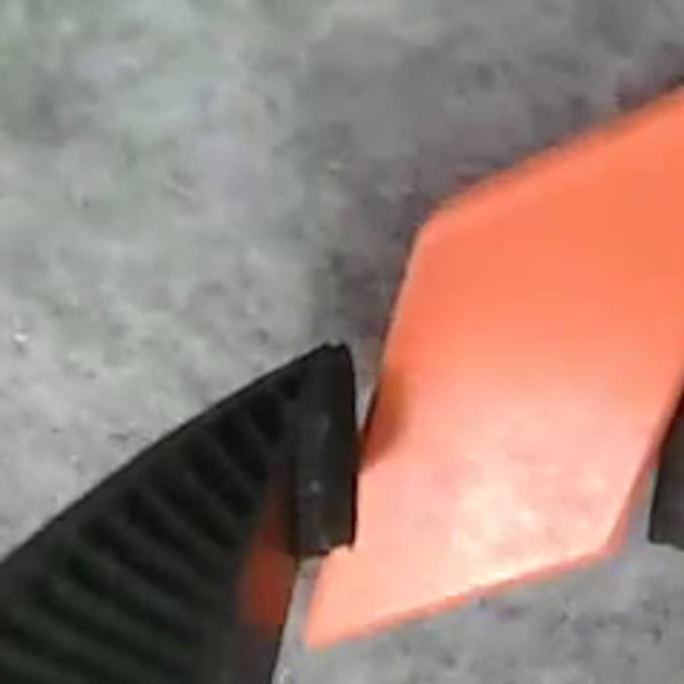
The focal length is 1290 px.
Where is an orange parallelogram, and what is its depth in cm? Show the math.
Location: (568, 350)
Opposite edges: (402, 286), (678, 396)
Size in the image = √((678 − 402)² + (396 − 286)²) = 297 px
Physical size ≈ 2.5 cm
Depth = focal length × physical size ÷ size in the image = 1290 × 2.5 ÷ 297 = 10.9 cm
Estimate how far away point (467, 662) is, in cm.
14.0
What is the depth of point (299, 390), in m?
0.11
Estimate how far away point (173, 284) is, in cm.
12.0
